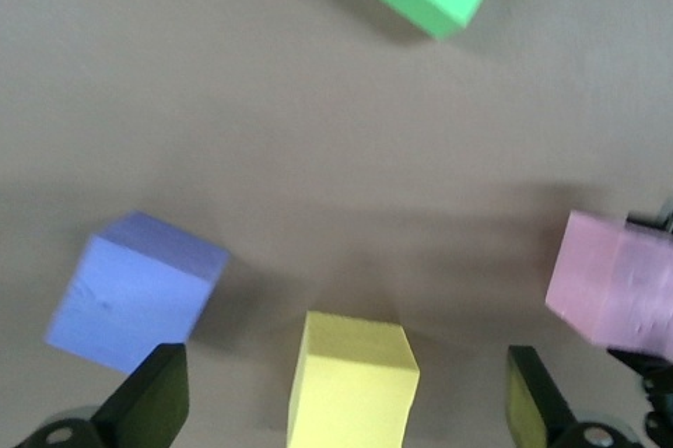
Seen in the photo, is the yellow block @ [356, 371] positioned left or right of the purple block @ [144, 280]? Right
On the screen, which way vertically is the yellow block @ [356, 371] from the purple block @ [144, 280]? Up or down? Down
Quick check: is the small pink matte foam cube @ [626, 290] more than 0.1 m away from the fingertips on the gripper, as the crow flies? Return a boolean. True
